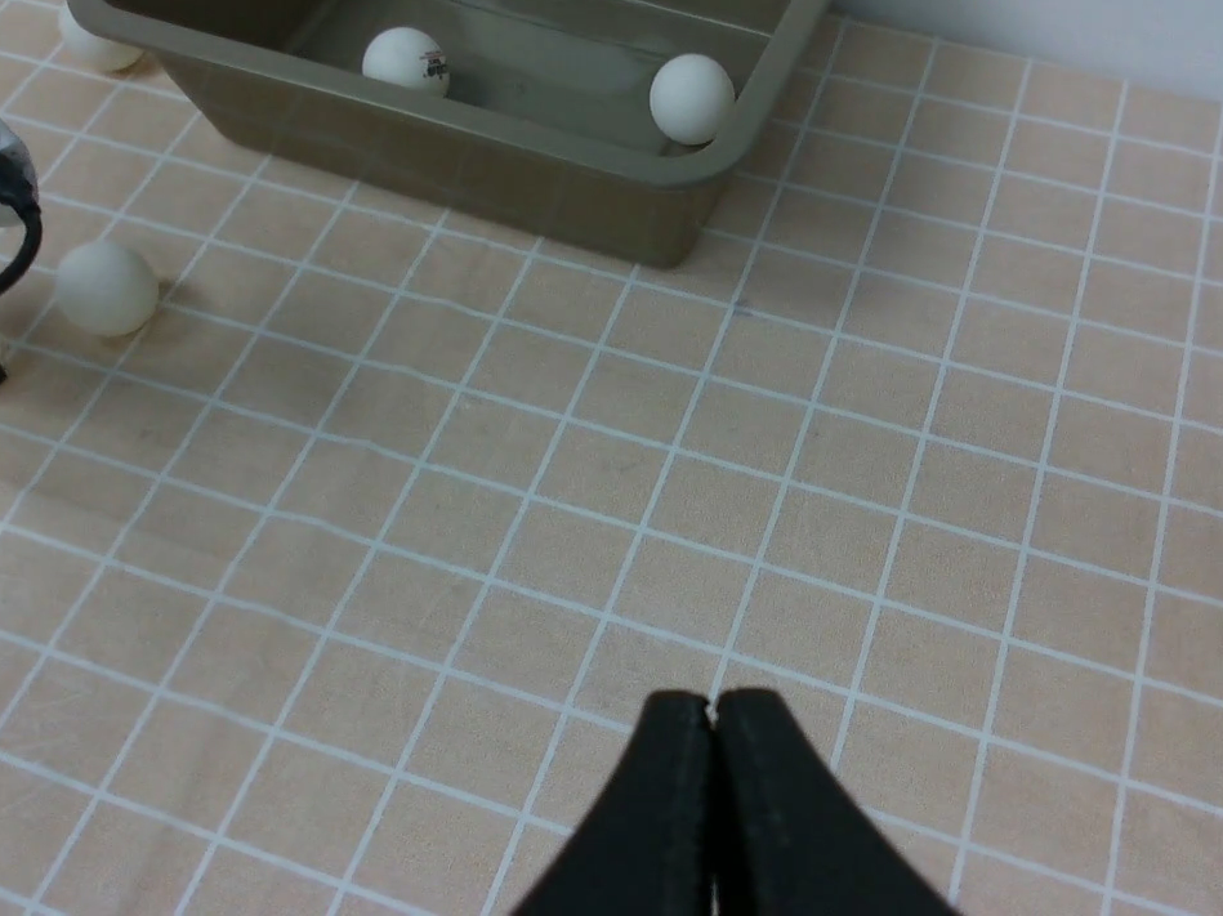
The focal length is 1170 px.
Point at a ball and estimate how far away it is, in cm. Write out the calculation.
Location: (691, 93)
Edges: (668, 136), (712, 60)
Size in the image = √((712 - 668)² + (136 - 60)²) = 88 px
Real size ≈ 3.9 cm
Distance = focal length · real size / size in the image = 1170 · 3.9 / 88 = 51.9 cm
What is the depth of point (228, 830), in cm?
39.9
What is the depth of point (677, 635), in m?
0.433
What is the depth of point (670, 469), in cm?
47.1
